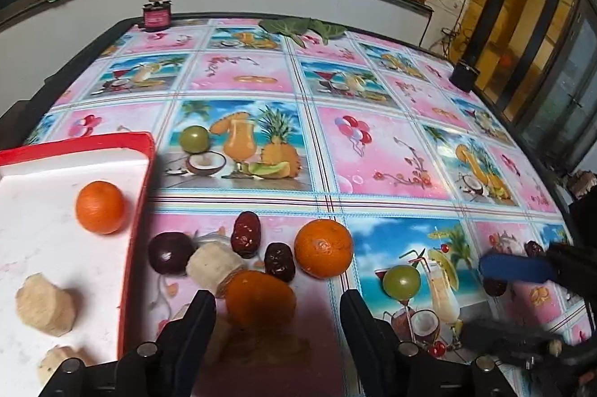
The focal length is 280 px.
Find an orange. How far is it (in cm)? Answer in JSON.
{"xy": [261, 299], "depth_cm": 13.2}
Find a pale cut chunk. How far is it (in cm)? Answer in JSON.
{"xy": [215, 263], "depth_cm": 14.6}
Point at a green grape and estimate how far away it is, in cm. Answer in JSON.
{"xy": [401, 282], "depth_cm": 16.1}
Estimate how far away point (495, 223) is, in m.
0.233
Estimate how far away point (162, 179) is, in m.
0.205
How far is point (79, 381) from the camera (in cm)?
5.3
